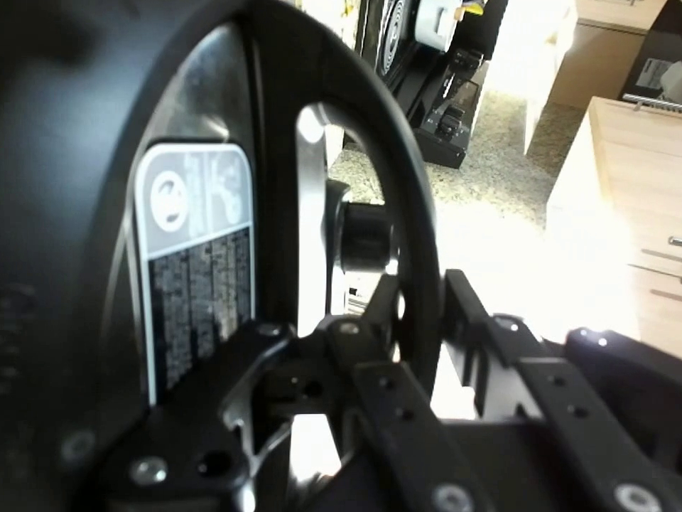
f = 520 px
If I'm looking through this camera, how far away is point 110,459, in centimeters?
8.4 centimeters

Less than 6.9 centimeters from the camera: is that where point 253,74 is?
No

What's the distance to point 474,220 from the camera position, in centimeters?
131.3 centimeters

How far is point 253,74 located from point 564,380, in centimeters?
9.5 centimeters

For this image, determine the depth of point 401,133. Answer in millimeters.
132 millimeters

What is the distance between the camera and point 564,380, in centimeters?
10.0 centimeters

